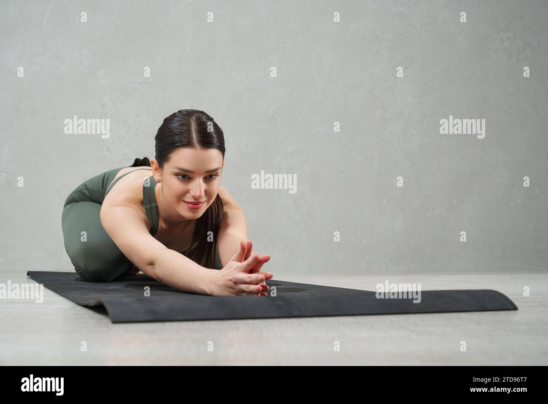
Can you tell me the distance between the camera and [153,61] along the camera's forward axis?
3.44 meters

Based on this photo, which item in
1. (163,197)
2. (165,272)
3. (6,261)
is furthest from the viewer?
(6,261)

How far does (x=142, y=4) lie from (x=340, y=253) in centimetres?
210

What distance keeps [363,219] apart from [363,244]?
0.17m

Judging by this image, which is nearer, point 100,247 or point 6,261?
point 100,247

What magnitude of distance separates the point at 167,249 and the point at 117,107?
236 cm

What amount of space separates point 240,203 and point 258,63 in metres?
0.95

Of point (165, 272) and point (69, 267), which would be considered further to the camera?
point (69, 267)

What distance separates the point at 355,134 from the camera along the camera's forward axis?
353cm

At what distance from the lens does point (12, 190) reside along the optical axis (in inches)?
131

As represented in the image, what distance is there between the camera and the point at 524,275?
9.86ft

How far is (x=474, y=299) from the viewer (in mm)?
1104

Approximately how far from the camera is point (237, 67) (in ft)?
11.4

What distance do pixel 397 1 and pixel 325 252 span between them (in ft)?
6.01

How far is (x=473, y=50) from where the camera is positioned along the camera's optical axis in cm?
373

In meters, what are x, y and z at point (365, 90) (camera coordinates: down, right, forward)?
(-0.76, 0.63, 3.58)

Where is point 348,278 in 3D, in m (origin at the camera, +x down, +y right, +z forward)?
(0.39, 0.38, 2.67)

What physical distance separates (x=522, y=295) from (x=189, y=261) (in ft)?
3.30

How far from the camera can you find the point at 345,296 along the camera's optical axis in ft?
3.49

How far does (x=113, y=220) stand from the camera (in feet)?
4.66

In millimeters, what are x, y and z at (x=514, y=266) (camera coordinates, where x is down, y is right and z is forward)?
(448, 1681, 3654)

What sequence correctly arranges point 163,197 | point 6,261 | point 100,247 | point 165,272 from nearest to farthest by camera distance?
point 165,272 < point 163,197 < point 100,247 < point 6,261

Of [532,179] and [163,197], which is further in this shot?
[532,179]
